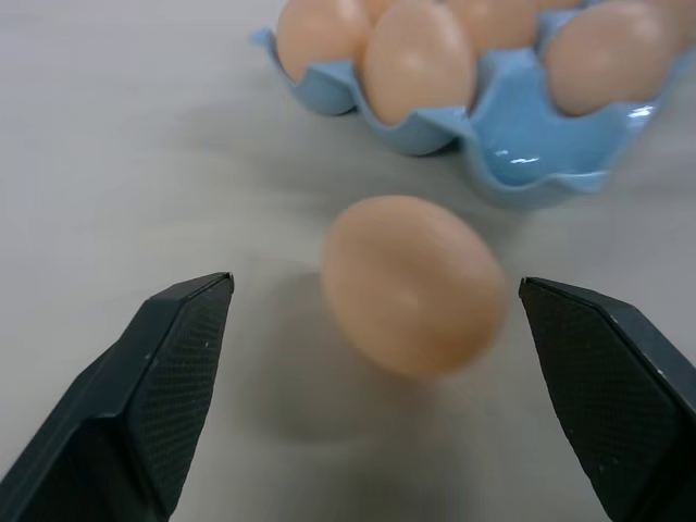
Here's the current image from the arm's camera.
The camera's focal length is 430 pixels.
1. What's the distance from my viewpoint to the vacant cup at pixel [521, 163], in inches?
The vacant cup at pixel [521, 163] sits about 6.2 inches away.
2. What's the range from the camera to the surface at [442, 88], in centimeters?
It's roughly 14.3 centimeters from the lens.
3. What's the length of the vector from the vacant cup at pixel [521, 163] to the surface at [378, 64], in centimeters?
Somewhere around 6.3 centimeters.
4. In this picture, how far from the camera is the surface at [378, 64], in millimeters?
Roughly 147 millimeters from the viewpoint.
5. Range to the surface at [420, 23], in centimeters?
Maybe 14.3 centimeters.
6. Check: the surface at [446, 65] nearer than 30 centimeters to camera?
Yes
